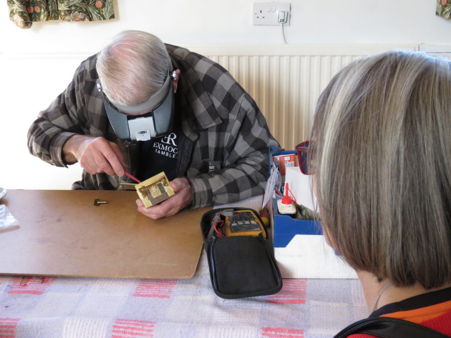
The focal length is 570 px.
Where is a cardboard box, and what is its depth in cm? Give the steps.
Location: (303, 237)
Edge pixels: (271, 149), (317, 277)
Apparent span = √((317 - 271)² + (277 - 149)²) = 136 px
Real span ≈ 24.3 cm
Distance from the camera = focal length × real span / apparent span = 570 × 24.3 / 136 = 101.8 cm
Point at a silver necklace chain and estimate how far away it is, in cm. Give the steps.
Location: (379, 295)
Edge pixels: (371, 313), (389, 281)
Apparent span = √((389 - 371)² + (313 - 281)²) = 37 px
Real span ≈ 5.4 cm
Distance from the camera = focal length × real span / apparent span = 570 × 5.4 / 37 = 83.2 cm
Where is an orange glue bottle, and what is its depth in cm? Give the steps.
Location: (286, 204)
Edge pixels: (285, 184), (289, 216)
Apparent span = √((289 - 285)² + (216 - 184)²) = 32 px
Real span ≈ 5.7 cm
Distance from the camera = focal length × real span / apparent span = 570 × 5.7 / 32 = 101.5 cm
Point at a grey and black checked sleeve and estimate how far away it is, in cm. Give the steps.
Location: (238, 158)
Edge pixels: (217, 203), (257, 107)
Apparent span = √((257 - 217)² + (203 - 107)²) = 104 px
Real span ≈ 26.5 cm
Distance from the camera = focal length × real span / apparent span = 570 × 26.5 / 104 = 145.2 cm
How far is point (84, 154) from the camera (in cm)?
134.9
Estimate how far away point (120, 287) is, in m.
1.024
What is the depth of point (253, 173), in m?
1.397
